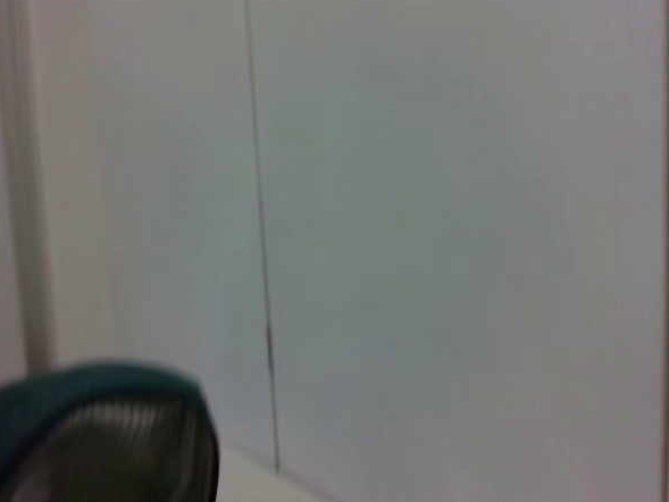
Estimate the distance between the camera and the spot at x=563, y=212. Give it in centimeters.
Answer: 38.0 cm.
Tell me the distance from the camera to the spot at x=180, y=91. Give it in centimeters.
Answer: 72.5 cm.
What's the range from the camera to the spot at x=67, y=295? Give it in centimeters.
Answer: 108.5 cm.
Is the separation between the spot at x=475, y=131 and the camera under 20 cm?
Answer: No.
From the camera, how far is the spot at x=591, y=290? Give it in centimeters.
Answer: 37.3 cm.
